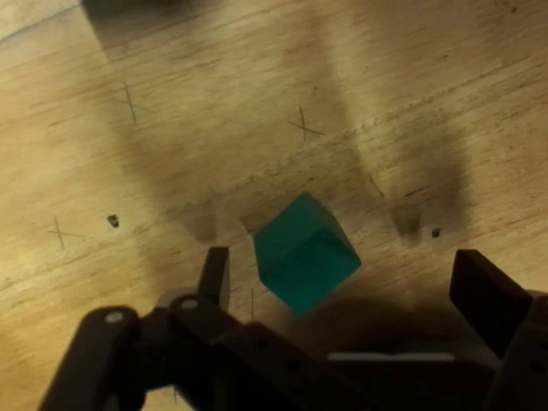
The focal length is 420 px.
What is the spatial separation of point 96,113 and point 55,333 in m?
0.106

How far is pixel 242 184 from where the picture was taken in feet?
0.577

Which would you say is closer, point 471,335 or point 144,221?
point 144,221

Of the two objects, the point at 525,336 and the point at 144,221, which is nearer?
the point at 525,336

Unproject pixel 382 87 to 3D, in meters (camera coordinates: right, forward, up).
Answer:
(0.043, 0.167, 0.047)

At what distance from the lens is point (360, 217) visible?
0.615ft

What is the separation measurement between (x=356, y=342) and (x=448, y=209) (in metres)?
0.080

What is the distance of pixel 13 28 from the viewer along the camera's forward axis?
0.477 ft

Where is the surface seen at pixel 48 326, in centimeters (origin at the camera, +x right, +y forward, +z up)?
(-10.4, 19.1, -5.6)

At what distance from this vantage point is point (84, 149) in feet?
0.536

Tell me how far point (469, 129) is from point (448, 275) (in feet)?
0.233

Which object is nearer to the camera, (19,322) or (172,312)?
(172,312)

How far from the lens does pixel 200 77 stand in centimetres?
15.8

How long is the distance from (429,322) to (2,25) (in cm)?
22.3

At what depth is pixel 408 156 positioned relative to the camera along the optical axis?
17.9 centimetres

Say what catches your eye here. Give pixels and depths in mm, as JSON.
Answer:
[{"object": "tabletop", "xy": [12, 148], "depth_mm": 160}]

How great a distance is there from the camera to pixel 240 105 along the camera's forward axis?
164mm

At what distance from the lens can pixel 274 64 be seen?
15.9cm
